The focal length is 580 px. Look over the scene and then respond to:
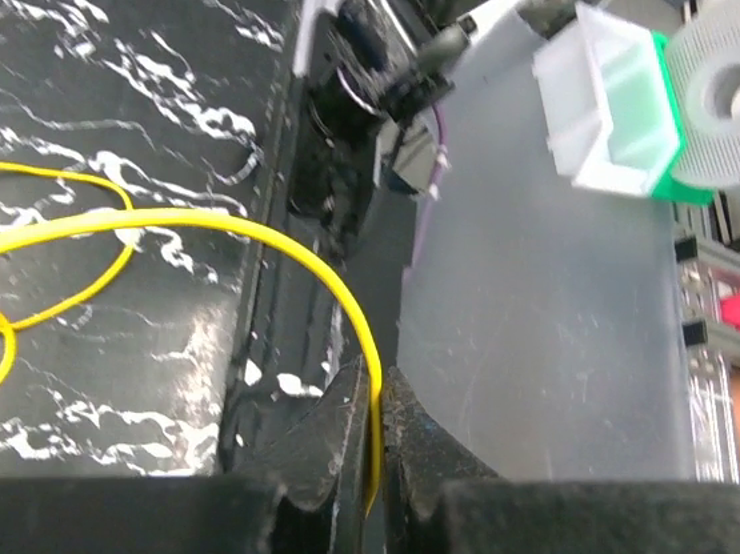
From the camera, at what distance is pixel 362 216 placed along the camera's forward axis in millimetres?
465

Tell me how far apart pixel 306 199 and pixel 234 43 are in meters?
0.140

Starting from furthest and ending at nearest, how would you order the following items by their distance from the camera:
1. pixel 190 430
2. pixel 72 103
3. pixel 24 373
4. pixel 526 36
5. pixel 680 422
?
1. pixel 526 36
2. pixel 680 422
3. pixel 72 103
4. pixel 190 430
5. pixel 24 373

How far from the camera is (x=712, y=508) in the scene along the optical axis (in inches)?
1.23

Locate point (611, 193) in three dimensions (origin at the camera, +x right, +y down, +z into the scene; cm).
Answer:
(27.8, -9.6, 66.0)

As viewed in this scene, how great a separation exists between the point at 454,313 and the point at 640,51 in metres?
0.400

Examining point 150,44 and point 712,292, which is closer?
point 150,44

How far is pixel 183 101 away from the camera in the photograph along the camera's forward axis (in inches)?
16.89

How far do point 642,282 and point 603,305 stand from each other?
0.080 m

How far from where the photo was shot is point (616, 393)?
57.1 centimetres

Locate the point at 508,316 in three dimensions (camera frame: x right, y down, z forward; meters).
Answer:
(0.127, 0.036, 0.526)

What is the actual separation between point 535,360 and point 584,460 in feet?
0.341

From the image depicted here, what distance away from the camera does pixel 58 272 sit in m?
0.353

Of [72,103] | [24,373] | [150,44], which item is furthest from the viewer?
[150,44]

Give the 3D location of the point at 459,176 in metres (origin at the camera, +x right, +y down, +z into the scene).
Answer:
(0.084, -0.094, 0.547)

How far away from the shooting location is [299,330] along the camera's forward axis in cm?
42.1

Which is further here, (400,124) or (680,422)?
(680,422)

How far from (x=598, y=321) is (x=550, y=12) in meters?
0.355

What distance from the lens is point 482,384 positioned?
489 millimetres

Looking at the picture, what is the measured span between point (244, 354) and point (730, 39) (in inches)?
23.03

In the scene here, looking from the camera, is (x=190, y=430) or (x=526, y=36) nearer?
(x=190, y=430)

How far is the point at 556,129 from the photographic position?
618 mm

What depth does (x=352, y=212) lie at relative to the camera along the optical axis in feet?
1.515
